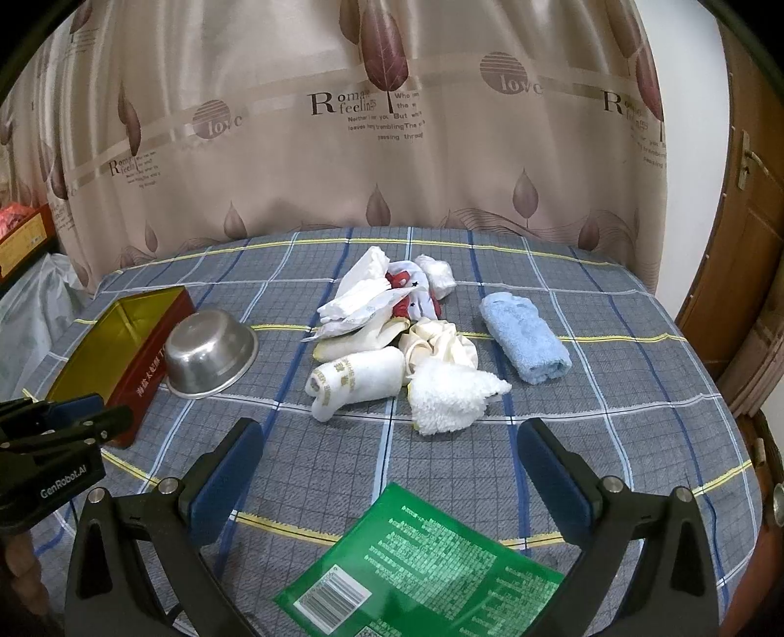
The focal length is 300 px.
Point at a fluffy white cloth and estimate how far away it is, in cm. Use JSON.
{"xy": [451, 397], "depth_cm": 20.9}
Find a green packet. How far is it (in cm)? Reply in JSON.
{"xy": [426, 574], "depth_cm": 10.6}
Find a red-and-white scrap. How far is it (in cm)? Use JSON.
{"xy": [421, 299], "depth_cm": 33.3}
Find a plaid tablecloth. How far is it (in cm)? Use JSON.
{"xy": [612, 441], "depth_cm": 20.8}
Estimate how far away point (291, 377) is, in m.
0.289
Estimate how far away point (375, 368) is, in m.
0.241
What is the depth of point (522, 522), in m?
0.170
